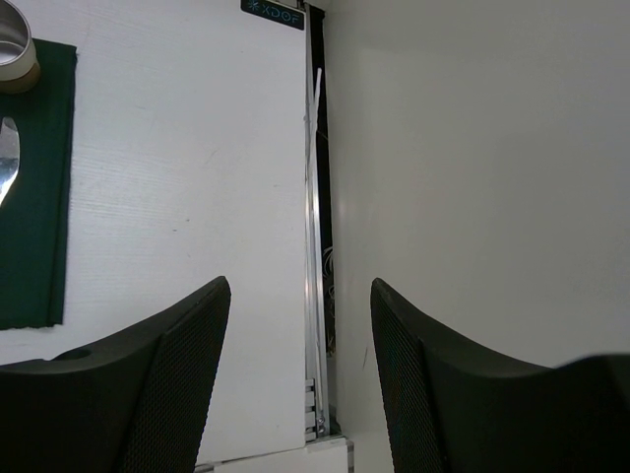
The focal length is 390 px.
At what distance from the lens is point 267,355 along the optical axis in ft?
1.787

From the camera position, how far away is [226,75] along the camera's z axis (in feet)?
1.902

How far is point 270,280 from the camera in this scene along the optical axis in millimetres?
563

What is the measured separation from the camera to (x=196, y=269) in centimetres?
52.0

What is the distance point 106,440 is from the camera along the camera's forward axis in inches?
2.54

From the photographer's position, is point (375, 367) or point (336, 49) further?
point (336, 49)

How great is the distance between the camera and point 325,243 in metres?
0.650

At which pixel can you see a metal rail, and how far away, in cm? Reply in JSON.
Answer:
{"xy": [313, 245], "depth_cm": 61.1}

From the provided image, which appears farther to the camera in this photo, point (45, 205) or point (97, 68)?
point (97, 68)

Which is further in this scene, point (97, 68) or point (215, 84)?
point (215, 84)

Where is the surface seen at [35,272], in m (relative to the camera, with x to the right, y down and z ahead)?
(-0.319, 0.034, 0.436)

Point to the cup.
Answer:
[15, 48]

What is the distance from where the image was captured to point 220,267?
53.5 cm

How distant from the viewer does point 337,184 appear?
650mm

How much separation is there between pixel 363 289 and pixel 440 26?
0.351 metres

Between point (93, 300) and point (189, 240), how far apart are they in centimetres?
13.6

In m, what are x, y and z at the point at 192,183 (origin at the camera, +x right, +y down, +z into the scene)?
(-0.171, -0.081, 0.534)

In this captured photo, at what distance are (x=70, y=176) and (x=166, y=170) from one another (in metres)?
0.114

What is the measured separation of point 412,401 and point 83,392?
0.209 ft
